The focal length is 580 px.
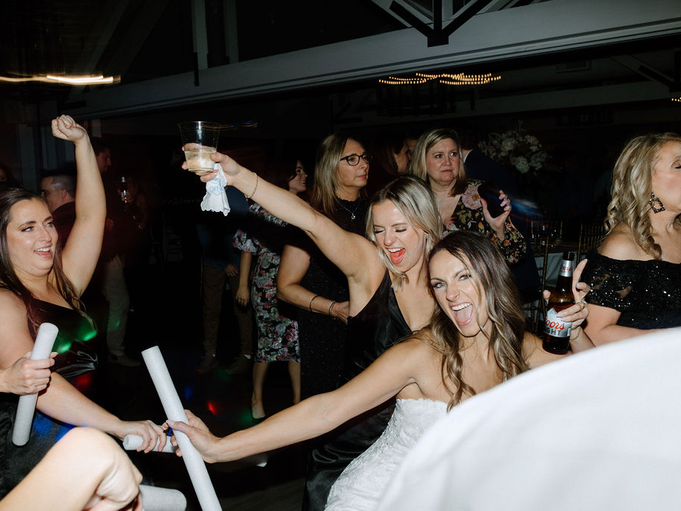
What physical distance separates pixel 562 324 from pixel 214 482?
2193 mm

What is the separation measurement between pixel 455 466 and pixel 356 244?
5.60 ft

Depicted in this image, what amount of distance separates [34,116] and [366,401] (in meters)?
9.15

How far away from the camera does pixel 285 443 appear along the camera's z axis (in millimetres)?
1569

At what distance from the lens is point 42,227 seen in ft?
6.61

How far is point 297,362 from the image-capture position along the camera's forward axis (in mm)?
3875

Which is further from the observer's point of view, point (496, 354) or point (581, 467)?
point (496, 354)

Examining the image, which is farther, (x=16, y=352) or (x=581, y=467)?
(x=16, y=352)

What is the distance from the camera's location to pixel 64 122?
78.5 inches

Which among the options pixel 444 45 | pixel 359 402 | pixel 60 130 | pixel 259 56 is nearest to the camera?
pixel 359 402

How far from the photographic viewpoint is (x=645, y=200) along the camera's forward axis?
2.34 m

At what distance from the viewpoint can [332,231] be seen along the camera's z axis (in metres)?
2.00

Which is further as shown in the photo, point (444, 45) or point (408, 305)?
point (444, 45)

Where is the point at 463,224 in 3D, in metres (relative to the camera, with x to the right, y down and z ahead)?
(0.68, -0.17, 3.14)

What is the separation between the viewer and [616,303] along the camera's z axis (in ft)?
7.47

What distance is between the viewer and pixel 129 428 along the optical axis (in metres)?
1.61

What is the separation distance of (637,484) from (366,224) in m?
1.85

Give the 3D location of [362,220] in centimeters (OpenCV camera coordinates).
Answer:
(11, -18, 291)

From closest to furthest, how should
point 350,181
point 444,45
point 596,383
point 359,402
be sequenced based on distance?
point 596,383, point 359,402, point 350,181, point 444,45

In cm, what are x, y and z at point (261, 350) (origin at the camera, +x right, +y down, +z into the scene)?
(-53, 63, 385)

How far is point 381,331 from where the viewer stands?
2.02 meters

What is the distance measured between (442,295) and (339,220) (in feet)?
3.72

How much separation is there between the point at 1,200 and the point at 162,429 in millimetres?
1039
